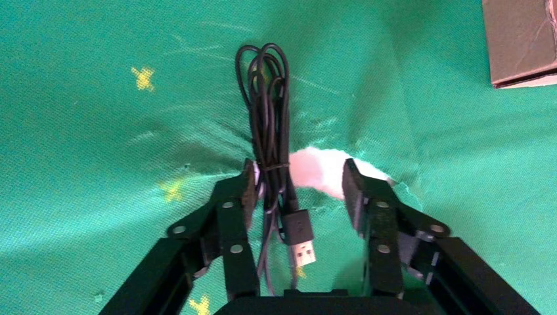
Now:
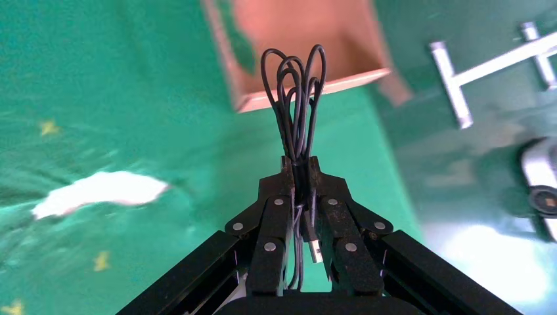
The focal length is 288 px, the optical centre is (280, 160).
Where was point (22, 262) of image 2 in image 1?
hidden
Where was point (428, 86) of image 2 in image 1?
out of view
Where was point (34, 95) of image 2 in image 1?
[247, 26]
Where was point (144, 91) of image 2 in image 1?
[379, 38]
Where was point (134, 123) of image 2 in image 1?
[360, 84]
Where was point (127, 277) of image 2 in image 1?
hidden
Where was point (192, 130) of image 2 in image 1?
[432, 106]
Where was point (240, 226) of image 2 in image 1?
on the gripper
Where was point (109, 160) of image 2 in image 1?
[323, 131]
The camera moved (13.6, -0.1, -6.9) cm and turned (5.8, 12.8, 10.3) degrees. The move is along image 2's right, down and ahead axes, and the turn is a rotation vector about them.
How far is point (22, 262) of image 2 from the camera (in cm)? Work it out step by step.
In image 1: hidden, so can't triangulate
Estimated depth ≈ 22.0 cm
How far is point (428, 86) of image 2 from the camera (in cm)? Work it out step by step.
In image 1: out of view, so can't triangulate
Estimated depth ≈ 39.8 cm
